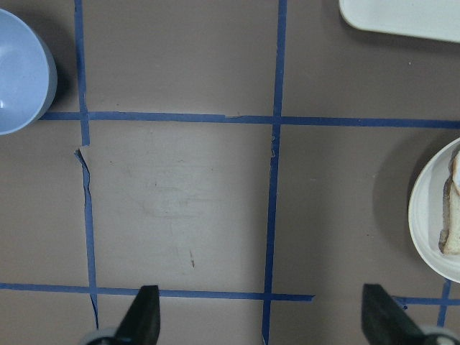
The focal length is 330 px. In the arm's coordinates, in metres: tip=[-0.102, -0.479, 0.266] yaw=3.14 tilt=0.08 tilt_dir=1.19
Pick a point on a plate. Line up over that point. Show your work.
Plate: pixel (425, 203)
Spot straight below the gripper: (247, 181)
Gap right in the picture ≈ 0.227 m
Gap up in the picture ≈ -0.030 m
Picture right, in the arm's axes = (cos(yaw), sin(yaw)) = (cos(3.14), sin(3.14)) = (-1.000, 0.002)
Picture up, in the arm's axes = (-sin(yaw), cos(yaw)) = (-0.002, -1.000)
Move = gap right · picture right + gap up · picture up = 0.227 · (-1.000, 0.002) + (-0.030) · (-0.002, -1.000) = (-0.227, 0.030) m
New position = tip + move = (-0.102, -0.479) + (-0.227, 0.030) = (-0.329, -0.449) m
Distance to move = √((-0.227)² + 0.030²) = 0.229 m
Already lined up (within 0.02 m)? 0.229 ≥ 0.02, so no
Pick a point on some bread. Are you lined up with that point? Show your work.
Bread: pixel (449, 240)
Spot straight below the gripper: (247, 181)
Gap right in the picture ≈ 0.254 m
Gap up in the picture ≈ -0.075 m
Picture right, in the arm's axes = (cos(yaw), sin(yaw)) = (cos(3.14), sin(3.14)) = (-1.000, 0.002)
Picture up, in the arm's axes = (-sin(yaw), cos(yaw)) = (-0.002, -1.000)
Move = gap right · picture right + gap up · picture up = 0.254 · (-1.000, 0.002) + (-0.075) · (-0.002, -1.000) = (-0.254, 0.076) m
New position = tip + move = (-0.102, -0.479) + (-0.254, 0.076) = (-0.356, -0.403) m
Distance to move = √((-0.254)² + 0.076²) = 0.265 m
Lined up (within 0.02 m)? 0.265 ≥ 0.02, so no
